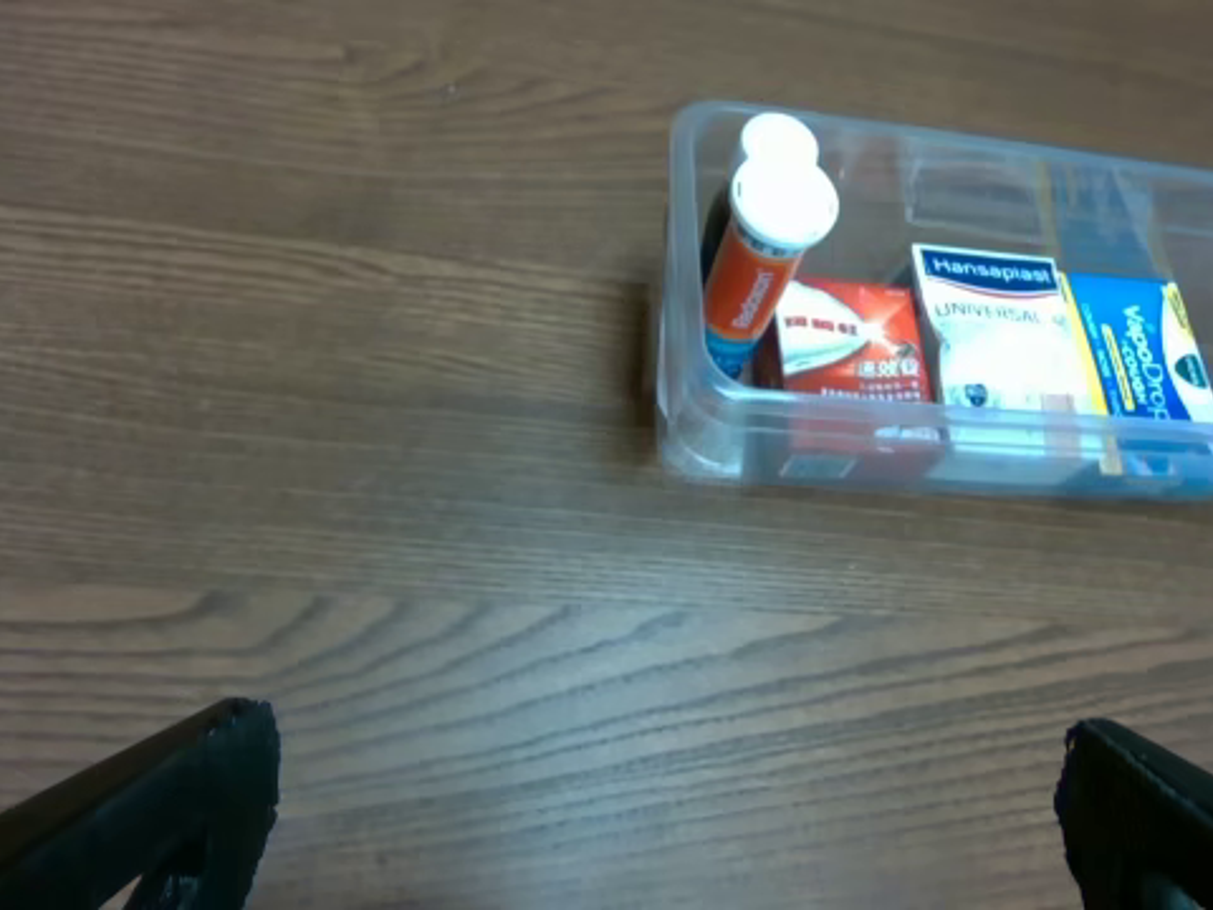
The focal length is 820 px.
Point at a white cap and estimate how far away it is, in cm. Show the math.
Pixel: (782, 193)
Opposite edges: (732, 202), (838, 211)
Size in pixels = √((838 − 732)² + (211 − 202)²) = 106 px
Actual size ≈ 3.3 cm
Depth = focal length × actual size ÷ size in pixels = 820 × 3.3 ÷ 106 = 25.5 cm
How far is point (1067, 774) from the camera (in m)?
0.095
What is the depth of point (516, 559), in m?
0.332
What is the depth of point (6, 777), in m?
0.268
